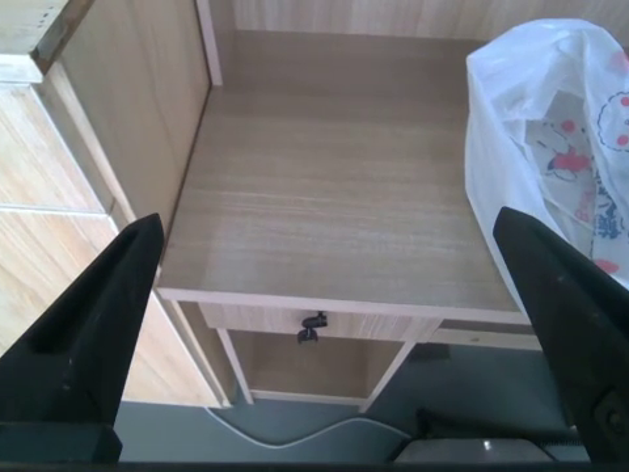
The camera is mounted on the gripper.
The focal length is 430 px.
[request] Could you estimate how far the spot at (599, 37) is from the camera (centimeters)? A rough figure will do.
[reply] 48cm, roughly.
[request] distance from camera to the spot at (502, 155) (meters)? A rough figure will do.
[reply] Depth: 0.41m.
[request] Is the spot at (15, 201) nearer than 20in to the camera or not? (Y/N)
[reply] Y.
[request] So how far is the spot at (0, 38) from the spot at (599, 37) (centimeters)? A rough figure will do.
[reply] My estimate is 55cm.
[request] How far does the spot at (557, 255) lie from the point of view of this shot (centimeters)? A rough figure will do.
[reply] It's 11cm away.
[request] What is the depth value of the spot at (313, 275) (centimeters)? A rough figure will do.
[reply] That's 44cm.
